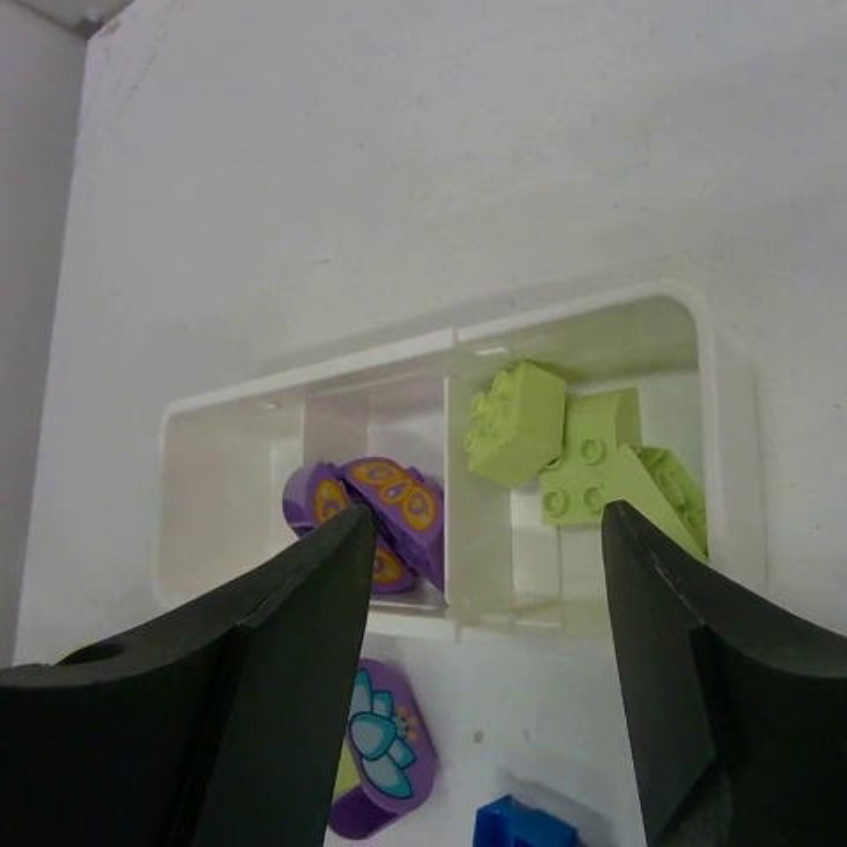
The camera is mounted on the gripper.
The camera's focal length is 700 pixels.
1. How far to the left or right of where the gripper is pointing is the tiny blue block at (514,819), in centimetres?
Right by 0.6 cm.
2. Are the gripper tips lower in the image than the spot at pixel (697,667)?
No.
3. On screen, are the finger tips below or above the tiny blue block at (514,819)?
Above.
